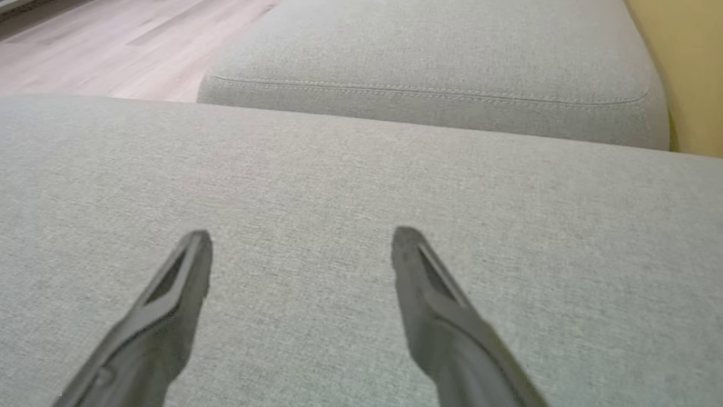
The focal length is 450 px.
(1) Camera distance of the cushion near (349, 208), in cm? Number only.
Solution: 26.7
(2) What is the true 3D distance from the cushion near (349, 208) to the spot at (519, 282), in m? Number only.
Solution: 0.099
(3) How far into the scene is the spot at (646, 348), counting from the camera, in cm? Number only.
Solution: 19.4
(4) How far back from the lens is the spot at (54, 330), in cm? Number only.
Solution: 19.9
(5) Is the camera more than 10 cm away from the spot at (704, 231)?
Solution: Yes.
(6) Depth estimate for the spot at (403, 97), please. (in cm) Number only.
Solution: 51.2
